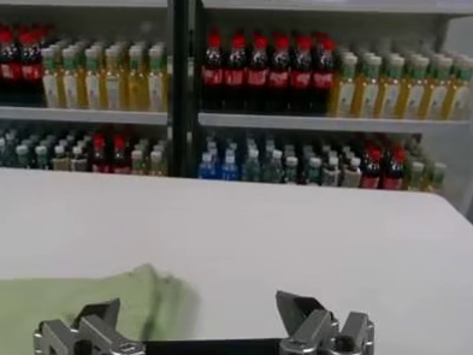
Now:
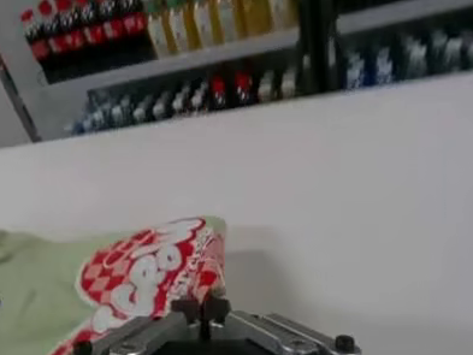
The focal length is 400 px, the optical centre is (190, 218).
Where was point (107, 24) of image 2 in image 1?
[5, 65]
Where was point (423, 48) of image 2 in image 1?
[257, 150]
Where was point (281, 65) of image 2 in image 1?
[155, 136]
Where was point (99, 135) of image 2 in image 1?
out of view
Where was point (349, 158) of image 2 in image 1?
[145, 221]
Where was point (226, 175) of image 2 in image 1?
[62, 218]
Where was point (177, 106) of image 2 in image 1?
[59, 151]
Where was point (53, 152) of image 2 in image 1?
out of view
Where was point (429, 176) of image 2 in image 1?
[182, 240]
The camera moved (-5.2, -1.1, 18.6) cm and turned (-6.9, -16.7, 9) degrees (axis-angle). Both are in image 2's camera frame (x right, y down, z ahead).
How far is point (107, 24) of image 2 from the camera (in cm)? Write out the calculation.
In image 1: (5, 65)
Lens distortion: small
With the camera's turn undone = (5, 65) rotated by (6.9, 16.7, -9) degrees = (104, 46)
Shift in y = 46 - 24 = 22 px
Pixels from centre = 46 - 218 = -172 px
Depth = (focal length * move down - pixels from centre * move ahead) / shift = (400 * (-1.1) - (-172) * 18.6) / 22 = (-440 - (-3199.2)) / 22 = 2759.2 / 22 = 125.4 cm
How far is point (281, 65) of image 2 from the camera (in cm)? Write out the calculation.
In image 1: (155, 136)
Lens distortion: small
With the camera's turn undone = (155, 136) rotated by (6.9, 16.7, -9) degrees = (256, 80)
Shift in x = 256 - 281 = -25 px
Pixels from centre = 256 - 190 = 66 px
Depth = (focal length * move right - pixels from centre * move ahead) / shift = (400 * (-5.2) - 66 * 18.6) / (-25) = (-2080 - 1227.6) / (-25) = -3307.6 / (-25) = 132.3 cm
